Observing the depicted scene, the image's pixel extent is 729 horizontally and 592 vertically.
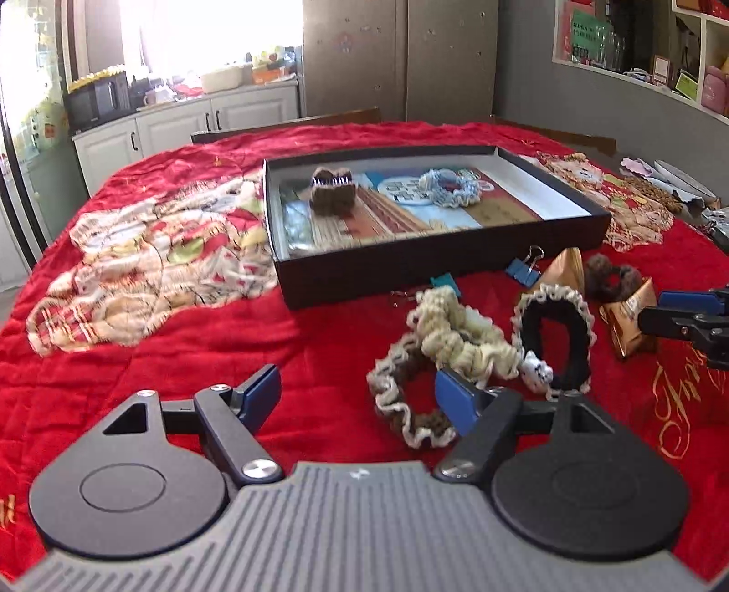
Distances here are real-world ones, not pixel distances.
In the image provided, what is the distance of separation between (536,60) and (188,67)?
1.989 meters

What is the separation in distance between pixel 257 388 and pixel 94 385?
15.1 centimetres

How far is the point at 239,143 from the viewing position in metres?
0.547

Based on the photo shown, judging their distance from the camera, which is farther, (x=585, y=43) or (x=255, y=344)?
(x=585, y=43)

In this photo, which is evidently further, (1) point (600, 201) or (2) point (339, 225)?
(1) point (600, 201)

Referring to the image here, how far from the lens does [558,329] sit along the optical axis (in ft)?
0.672

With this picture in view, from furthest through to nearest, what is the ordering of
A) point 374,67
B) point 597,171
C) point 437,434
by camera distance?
point 374,67
point 597,171
point 437,434

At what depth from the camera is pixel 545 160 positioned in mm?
500

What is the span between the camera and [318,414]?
0.165 m

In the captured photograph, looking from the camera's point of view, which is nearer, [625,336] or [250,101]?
[625,336]

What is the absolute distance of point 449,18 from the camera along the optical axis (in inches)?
43.76

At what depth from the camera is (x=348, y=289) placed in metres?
0.228

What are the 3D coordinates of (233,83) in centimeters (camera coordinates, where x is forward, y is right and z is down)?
(150.3, -69.2, -111.8)

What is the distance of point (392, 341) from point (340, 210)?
0.167 meters

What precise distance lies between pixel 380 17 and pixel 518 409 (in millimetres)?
1533

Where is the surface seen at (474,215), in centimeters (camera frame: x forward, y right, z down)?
(32.1, 11.3, -7.4)

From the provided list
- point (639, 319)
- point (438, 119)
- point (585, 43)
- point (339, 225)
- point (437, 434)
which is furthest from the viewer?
point (438, 119)

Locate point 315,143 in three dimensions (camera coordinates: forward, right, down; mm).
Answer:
(512, -74, -237)

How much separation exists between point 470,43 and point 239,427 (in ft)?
5.603

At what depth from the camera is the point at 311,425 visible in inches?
6.29

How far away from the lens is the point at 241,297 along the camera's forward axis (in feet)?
0.776

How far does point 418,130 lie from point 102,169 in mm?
1862

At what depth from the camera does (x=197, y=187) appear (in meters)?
0.406
